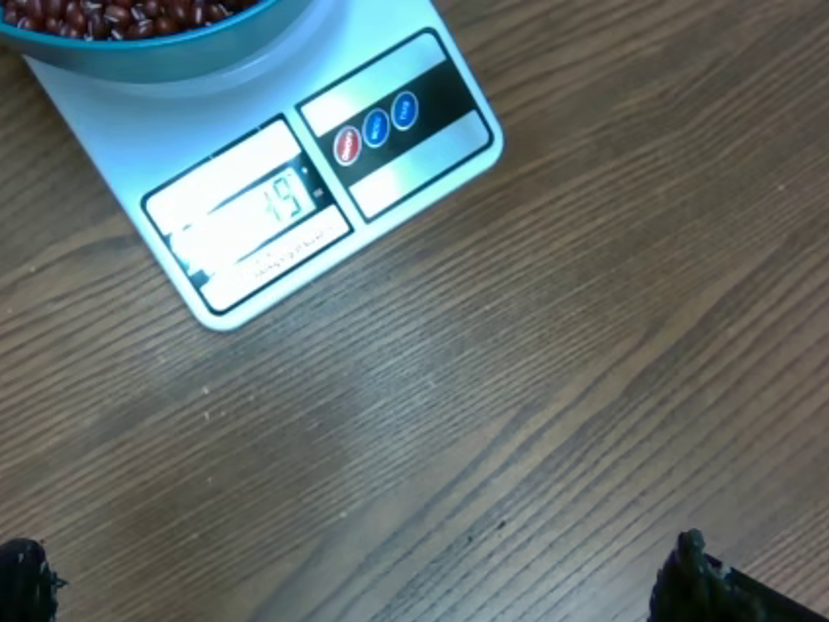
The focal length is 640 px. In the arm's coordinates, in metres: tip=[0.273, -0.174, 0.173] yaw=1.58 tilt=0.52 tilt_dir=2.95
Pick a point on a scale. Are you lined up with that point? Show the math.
Scale: pixel (268, 159)
Spot straight below the gripper: (313, 452)
Gap right in the image ≈ -0.020 m
Gap up in the image ≈ 0.120 m
Image right, in the arm's axes = (cos(yaw), sin(yaw)) = (cos(1.58), sin(1.58)) = (-0.009, 1.000)
Image up, in the arm's axes = (-sin(yaw), cos(yaw)) = (-1.000, -0.009)
Move = gap right × image right + gap up × image up = -0.020 × (-0.009, 1.000) + 0.120 × (-1.000, -0.009) = (-0.120, -0.021) m
Goal = tip + move = (0.273, -0.174) + (-0.120, -0.021) = (0.153, -0.195) m
Distance to move = √((-0.120)² + (-0.021)²) = 0.122 m
Lined up (within 0.02 m)? 0.122 ≥ 0.02, so no
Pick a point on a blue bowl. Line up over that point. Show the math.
Blue bowl: pixel (176, 57)
Spot straight below the gripper: (313, 452)
Gap right in the image ≈ -0.047 m
Gap up in the image ≈ 0.132 m
Image right, in the arm's axes = (cos(yaw), sin(yaw)) = (cos(1.58), sin(1.58)) = (-0.009, 1.000)
Image up, in the arm's axes = (-sin(yaw), cos(yaw)) = (-1.000, -0.009)
Move = gap right × image right + gap up × image up = -0.047 × (-0.009, 1.000) + 0.132 × (-1.000, -0.009) = (-0.132, -0.048) m
Goal = tip + move = (0.273, -0.174) + (-0.132, -0.048) = (0.141, -0.222) m
Distance to move = √((-0.132)² + (-0.048)²) = 0.140 m
Lined up before moving (within 0.02 m)? 0.140 ≥ 0.02, so no
